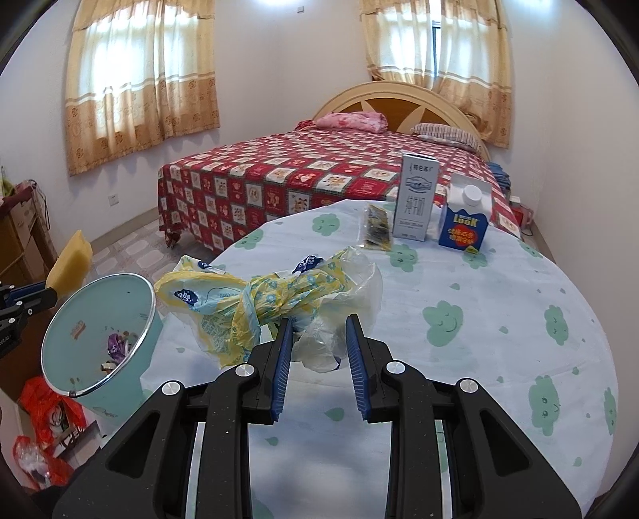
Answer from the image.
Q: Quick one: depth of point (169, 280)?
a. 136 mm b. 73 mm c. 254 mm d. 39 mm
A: a. 136 mm
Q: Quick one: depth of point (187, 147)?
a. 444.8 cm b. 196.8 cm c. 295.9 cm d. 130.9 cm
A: b. 196.8 cm
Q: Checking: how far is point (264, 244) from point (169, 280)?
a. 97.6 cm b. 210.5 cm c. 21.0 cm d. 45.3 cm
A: c. 21.0 cm
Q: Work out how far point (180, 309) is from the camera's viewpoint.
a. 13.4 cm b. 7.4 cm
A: a. 13.4 cm
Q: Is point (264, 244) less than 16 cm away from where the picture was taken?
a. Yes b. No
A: b. No
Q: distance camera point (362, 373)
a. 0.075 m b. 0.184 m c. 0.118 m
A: a. 0.075 m
